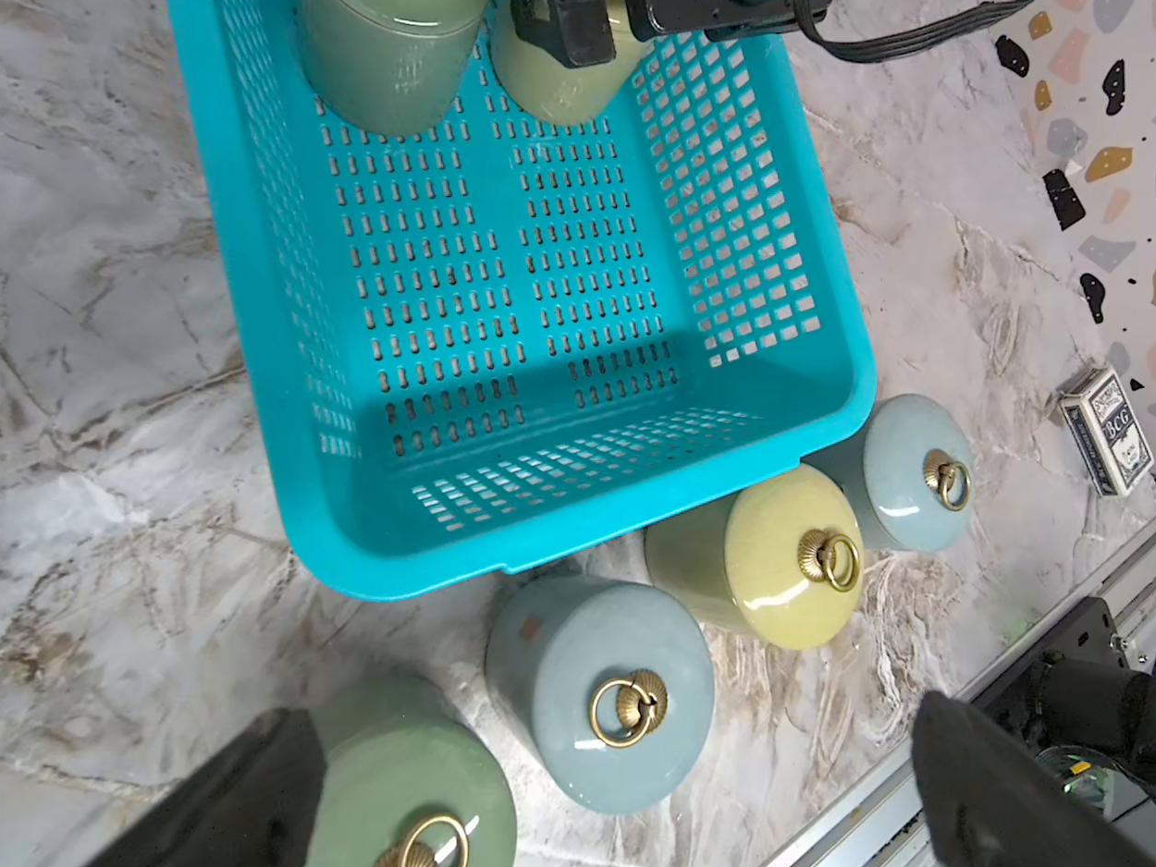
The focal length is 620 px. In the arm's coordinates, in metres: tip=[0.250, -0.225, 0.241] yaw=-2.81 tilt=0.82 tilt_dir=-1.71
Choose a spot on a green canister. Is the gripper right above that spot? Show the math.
Green canister: pixel (415, 824)
Spot straight below the gripper: (407, 605)
Gap right in the image ~ -0.006 m
Gap up in the image ~ -0.056 m
Image right, in the arm's axes = (cos(yaw), sin(yaw)) = (cos(-2.81), sin(-2.81)) = (-0.946, -0.326)
Image up, in the arm's axes = (-sin(yaw), cos(yaw)) = (0.326, -0.946)
Move = gap right * image right + gap up * image up = -0.006 * (-0.946, -0.326) + (-0.056) * (0.326, -0.946) = (-0.013, 0.055) m
New position = tip + move = (0.250, -0.225) + (-0.013, 0.055) = (0.237, -0.170) m
Length of the move = sqrt((-0.013)**2 + 0.055**2) = 0.057 m
Lined up (within 0.02 m)? 0.057 >= 0.02, so no
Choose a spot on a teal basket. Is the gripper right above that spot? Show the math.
Teal basket: pixel (557, 339)
Spot straight below the gripper: (407, 605)
Gap right in the image ~ 0.069 m
Gap up in the image ~ 0.130 m
Image right, in the arm's axes = (cos(yaw), sin(yaw)) = (cos(-2.81), sin(-2.81)) = (-0.946, -0.326)
Image up, in the arm's axes = (-sin(yaw), cos(yaw)) = (0.326, -0.946)
Move = gap right * image right + gap up * image up = 0.069 * (-0.946, -0.326) + 0.130 * (0.326, -0.946) = (-0.023, -0.145) m
New position = tip + move = (0.250, -0.225) + (-0.023, -0.145) = (0.227, -0.370) m
Length of the move = sqrt((-0.023)**2 + (-0.145)**2) = 0.147 m
Lined up (within 0.02 m)? 0.147 >= 0.02, so no
